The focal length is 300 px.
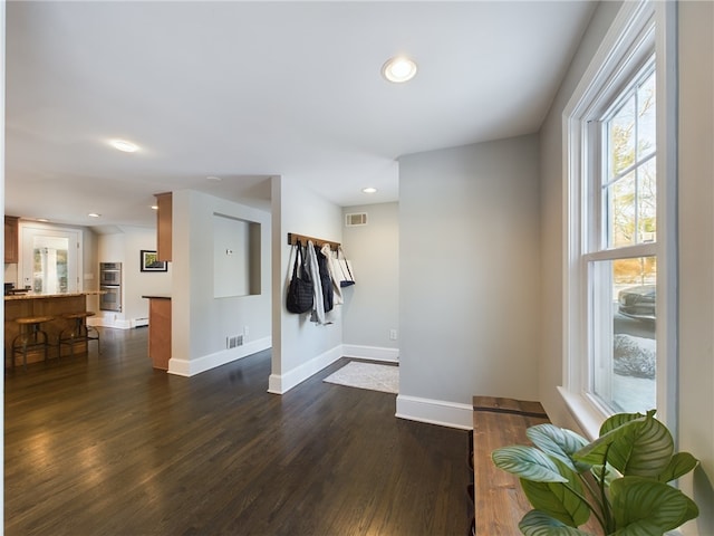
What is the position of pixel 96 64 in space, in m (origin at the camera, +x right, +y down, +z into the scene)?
(-1.24, -0.97, 1.41)

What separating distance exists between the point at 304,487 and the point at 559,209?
2.17m

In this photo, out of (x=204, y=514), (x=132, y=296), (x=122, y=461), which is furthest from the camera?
(x=132, y=296)

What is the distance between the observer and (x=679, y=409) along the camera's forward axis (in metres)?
0.71

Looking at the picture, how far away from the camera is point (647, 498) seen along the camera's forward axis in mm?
589

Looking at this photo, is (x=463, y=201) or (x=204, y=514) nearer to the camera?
(x=204, y=514)

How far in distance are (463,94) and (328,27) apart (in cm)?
86

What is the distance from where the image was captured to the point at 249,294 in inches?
196

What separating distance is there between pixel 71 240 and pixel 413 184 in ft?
25.8

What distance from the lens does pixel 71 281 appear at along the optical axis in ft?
21.5

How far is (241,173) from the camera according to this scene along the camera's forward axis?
3.05m

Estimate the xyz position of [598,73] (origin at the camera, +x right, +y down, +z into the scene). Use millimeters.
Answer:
(912, -735, 1124)

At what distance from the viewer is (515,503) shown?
1.10 m

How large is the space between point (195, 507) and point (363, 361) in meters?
2.76

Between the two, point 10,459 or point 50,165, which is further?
point 50,165

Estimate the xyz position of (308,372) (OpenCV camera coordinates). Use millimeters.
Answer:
(-581, 1249, 3566)

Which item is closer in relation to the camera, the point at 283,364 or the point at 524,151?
the point at 524,151

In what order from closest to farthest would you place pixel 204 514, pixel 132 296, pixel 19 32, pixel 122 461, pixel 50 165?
pixel 19 32
pixel 204 514
pixel 122 461
pixel 50 165
pixel 132 296

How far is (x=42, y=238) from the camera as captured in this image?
6109 millimetres

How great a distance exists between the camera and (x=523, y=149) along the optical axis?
2.20 m

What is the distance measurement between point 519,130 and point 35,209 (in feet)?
22.5

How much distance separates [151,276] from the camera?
7.16 meters

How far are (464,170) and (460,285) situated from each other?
3.01 ft
